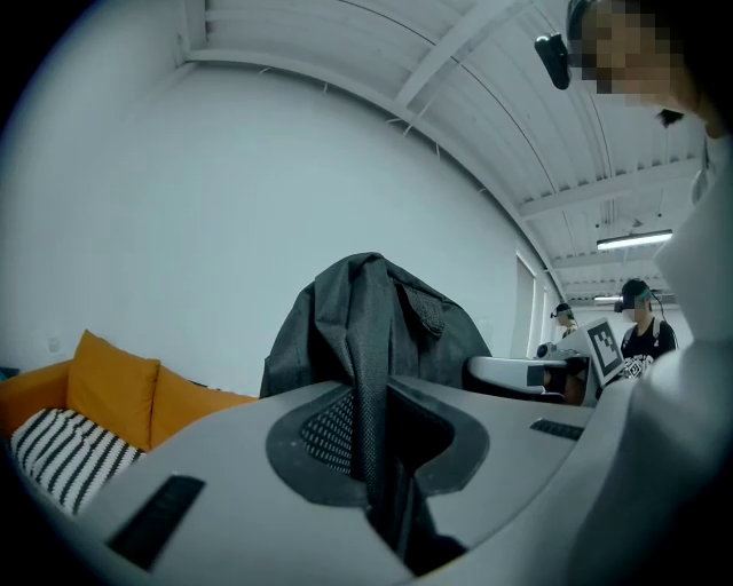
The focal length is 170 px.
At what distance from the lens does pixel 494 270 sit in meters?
1.506

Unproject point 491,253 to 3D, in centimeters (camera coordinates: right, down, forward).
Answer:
(127.1, -39.6, 150.7)

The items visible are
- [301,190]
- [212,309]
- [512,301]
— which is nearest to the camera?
[212,309]

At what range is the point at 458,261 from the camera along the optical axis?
1.259 metres

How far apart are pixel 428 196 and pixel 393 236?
0.513 m

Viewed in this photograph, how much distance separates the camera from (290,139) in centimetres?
75.3

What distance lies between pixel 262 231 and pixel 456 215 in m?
1.408

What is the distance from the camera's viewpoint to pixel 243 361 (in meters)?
0.650

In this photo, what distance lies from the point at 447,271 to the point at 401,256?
41.8 centimetres

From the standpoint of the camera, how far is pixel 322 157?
2.755ft

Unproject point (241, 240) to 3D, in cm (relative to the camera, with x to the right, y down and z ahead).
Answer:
(-56.8, -23.5, 67.0)

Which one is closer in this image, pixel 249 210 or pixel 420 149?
pixel 249 210

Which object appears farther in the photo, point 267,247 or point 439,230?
point 439,230

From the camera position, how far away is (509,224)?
1.771 m

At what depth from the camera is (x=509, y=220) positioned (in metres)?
1.775

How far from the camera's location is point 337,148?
2.885 feet

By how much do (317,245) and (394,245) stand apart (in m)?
0.455
